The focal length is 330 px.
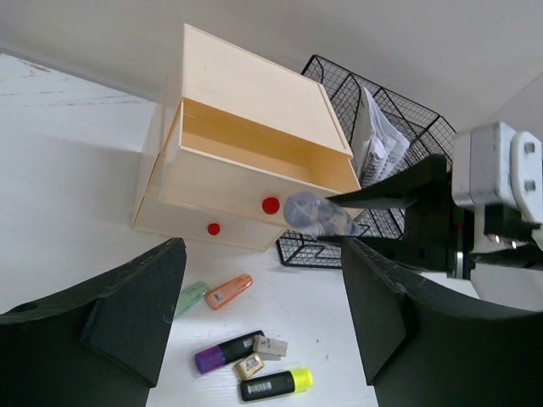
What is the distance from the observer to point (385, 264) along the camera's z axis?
106 millimetres

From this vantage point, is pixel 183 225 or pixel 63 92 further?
pixel 63 92

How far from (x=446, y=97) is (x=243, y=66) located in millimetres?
638

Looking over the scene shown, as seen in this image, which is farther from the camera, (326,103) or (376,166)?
(376,166)

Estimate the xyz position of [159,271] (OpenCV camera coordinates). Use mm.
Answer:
(-41, 23, 118)

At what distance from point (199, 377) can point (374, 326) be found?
367mm

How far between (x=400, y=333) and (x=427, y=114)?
90.9 centimetres

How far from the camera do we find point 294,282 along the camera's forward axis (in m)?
0.573

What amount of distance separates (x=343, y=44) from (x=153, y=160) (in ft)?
1.613

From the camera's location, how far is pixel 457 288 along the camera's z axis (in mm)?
822

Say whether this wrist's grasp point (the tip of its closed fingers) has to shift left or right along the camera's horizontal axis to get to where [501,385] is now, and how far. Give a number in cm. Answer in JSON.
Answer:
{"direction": "right", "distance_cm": 4.1}

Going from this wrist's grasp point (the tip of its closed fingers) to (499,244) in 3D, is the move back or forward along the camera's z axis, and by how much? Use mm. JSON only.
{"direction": "forward", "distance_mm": 41}

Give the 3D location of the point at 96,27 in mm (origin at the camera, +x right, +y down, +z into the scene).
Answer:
(-316, -321, 584)

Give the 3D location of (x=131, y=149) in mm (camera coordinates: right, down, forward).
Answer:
(-245, -101, 571)

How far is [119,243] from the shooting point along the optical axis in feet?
1.496

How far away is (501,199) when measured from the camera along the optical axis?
0.513 feet

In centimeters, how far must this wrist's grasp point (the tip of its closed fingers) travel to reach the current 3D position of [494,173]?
11.6

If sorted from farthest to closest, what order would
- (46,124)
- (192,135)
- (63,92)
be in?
(63,92) > (46,124) > (192,135)

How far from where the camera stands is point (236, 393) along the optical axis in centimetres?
41.2

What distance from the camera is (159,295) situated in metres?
0.118

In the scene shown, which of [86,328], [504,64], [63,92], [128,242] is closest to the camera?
[86,328]

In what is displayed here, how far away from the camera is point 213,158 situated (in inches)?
11.85

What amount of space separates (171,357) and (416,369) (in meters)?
0.392

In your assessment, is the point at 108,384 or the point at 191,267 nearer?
the point at 108,384

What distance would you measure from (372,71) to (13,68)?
0.693 metres

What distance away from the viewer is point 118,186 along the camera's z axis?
512mm

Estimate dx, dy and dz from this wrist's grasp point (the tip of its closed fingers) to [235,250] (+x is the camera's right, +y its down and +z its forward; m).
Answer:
(-0.058, 0.054, 0.403)
